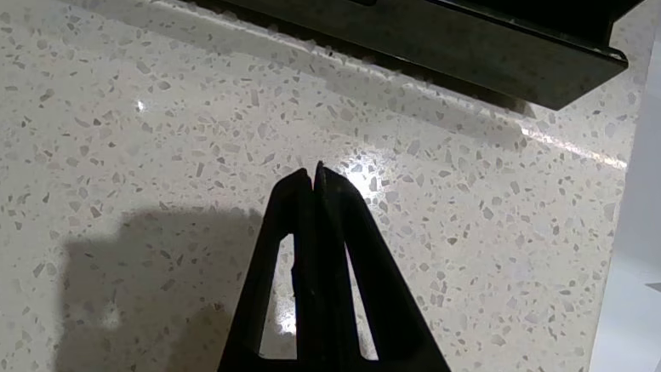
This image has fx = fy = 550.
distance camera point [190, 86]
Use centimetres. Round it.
23 centimetres
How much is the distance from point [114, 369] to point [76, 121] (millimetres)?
101 millimetres
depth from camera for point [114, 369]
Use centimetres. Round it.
20 centimetres
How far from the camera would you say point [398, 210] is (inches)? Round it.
9 inches
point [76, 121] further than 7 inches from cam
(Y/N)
Y
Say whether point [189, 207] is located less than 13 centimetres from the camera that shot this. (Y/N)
N
